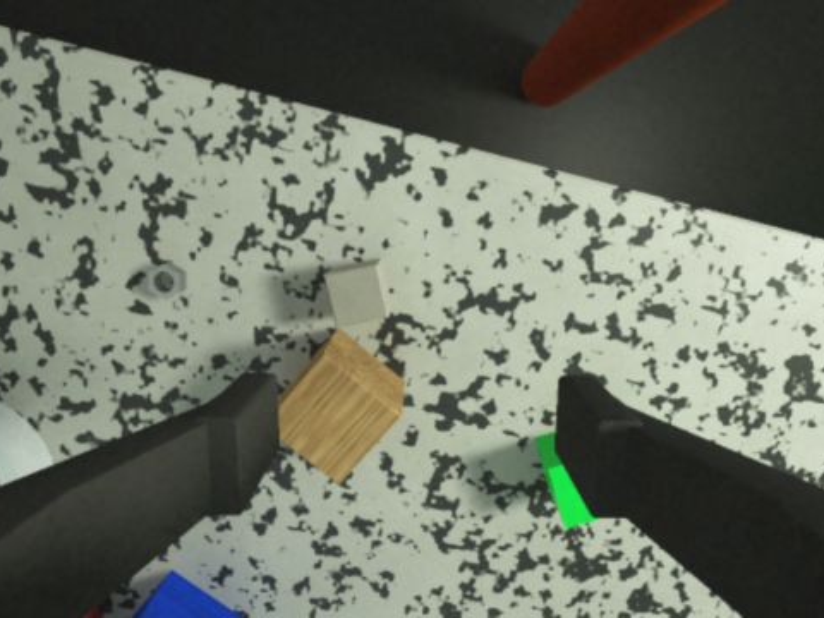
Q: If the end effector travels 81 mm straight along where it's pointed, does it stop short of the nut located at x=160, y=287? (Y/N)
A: Y
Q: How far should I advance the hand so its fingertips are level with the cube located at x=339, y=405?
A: 103 mm
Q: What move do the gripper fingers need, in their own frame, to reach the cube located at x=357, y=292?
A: 29 mm left, 14 mm up and 121 mm forward
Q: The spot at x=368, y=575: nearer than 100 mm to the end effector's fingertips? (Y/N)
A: N
